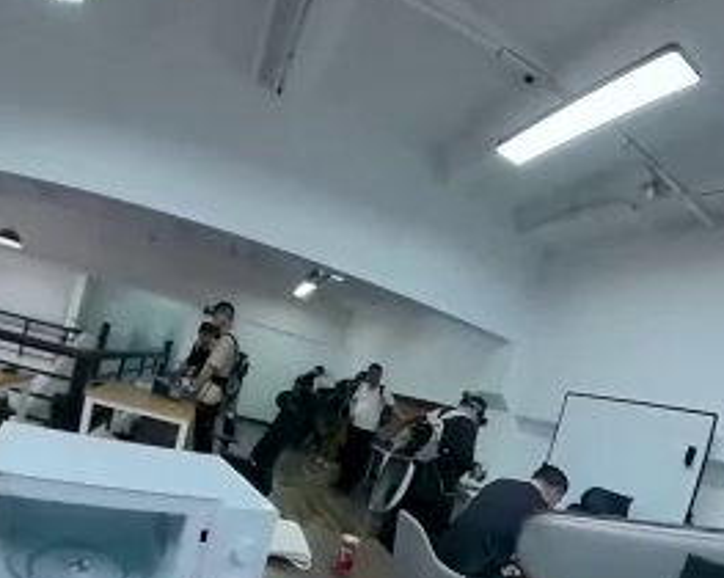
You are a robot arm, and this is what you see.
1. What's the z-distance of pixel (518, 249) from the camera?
Approx. 4.16 m
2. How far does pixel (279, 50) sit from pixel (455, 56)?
Approx. 1.21 m
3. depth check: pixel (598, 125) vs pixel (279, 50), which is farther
Pixel (279, 50)
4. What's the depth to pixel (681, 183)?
Approx. 2.54 m
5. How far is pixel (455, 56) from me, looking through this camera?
Approx. 2.70 m
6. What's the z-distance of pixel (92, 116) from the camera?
Approx. 2.87 m
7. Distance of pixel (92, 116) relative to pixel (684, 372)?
Approx. 4.55 m
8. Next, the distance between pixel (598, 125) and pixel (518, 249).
Approx. 2.18 m
